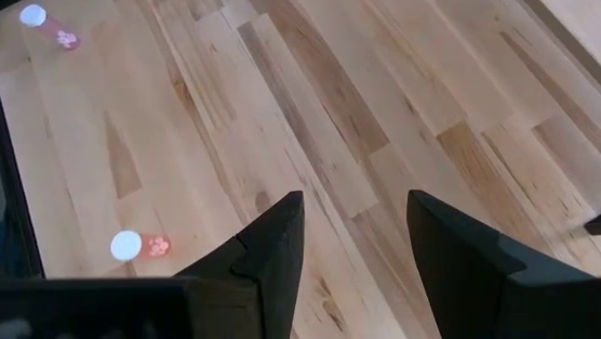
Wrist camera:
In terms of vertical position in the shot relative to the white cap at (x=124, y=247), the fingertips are further up.
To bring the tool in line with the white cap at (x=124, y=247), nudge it left.
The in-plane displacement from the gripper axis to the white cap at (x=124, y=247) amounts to 196 mm left and 141 mm down.
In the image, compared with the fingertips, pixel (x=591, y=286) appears lower.
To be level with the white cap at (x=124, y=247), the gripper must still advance 166 mm.
